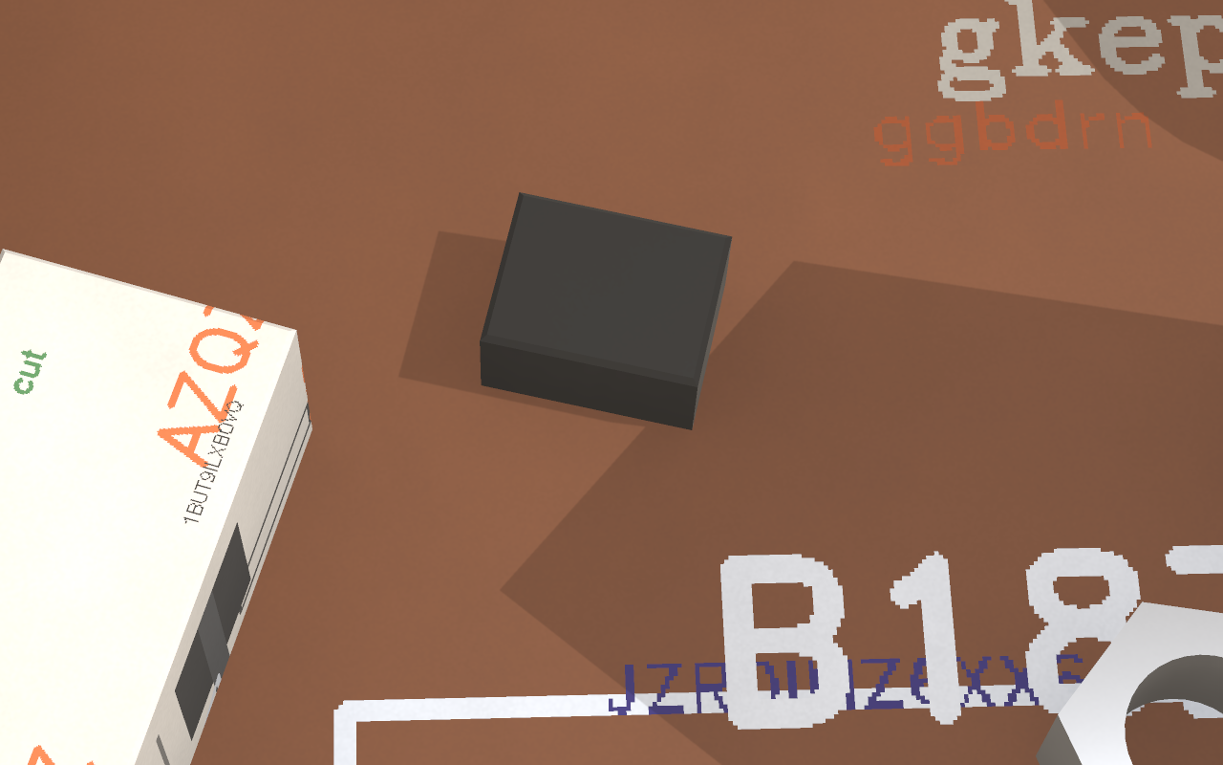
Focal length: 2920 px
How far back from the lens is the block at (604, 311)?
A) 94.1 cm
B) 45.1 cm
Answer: B
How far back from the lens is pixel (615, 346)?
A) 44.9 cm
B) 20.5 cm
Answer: A
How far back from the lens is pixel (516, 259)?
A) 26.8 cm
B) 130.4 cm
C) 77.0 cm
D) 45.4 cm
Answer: D
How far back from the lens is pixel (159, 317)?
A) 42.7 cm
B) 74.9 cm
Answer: A
